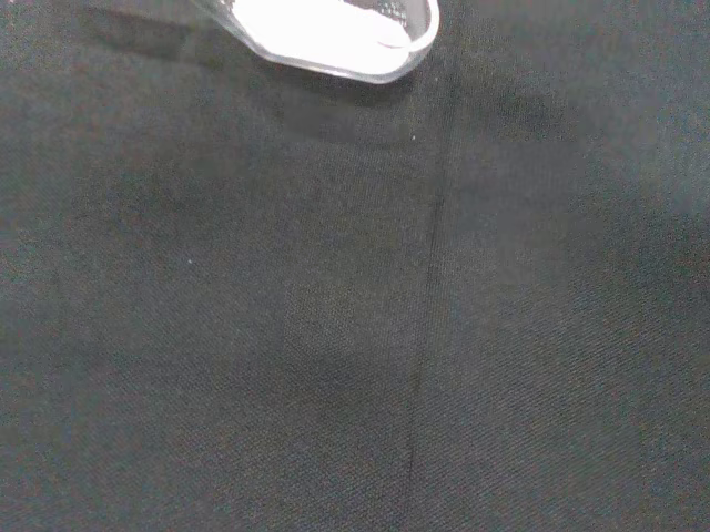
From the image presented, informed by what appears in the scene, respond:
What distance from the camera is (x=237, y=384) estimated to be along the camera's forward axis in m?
0.16

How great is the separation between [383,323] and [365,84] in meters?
0.07

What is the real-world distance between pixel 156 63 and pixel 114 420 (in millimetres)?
102

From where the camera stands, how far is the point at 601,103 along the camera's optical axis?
205 millimetres

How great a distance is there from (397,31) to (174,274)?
3.81 inches

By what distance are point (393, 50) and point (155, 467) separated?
12.7cm

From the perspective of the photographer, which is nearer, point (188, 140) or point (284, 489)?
point (284, 489)

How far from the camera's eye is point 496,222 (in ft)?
0.61

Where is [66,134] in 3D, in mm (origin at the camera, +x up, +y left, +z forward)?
(36, 78, 184)

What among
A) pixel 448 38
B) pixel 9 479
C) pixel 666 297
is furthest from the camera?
pixel 448 38

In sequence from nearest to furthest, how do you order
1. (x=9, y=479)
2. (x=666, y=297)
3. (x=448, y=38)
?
(x=9, y=479) < (x=666, y=297) < (x=448, y=38)

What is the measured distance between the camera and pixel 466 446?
16.0cm

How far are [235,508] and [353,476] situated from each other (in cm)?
2.7

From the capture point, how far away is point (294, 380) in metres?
0.16

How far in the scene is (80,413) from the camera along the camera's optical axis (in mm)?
155

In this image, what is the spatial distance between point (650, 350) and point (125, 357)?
5.12 inches

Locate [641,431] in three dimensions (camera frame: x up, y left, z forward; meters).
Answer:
(-0.040, -0.069, 0.165)

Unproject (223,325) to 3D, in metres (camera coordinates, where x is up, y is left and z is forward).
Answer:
(-0.014, 0.033, 0.166)

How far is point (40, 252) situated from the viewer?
0.556 ft

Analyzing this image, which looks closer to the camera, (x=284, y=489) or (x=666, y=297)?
(x=284, y=489)

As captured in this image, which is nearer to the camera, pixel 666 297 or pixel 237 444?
pixel 237 444

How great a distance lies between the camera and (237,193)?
0.18 metres

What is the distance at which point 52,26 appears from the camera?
0.20m
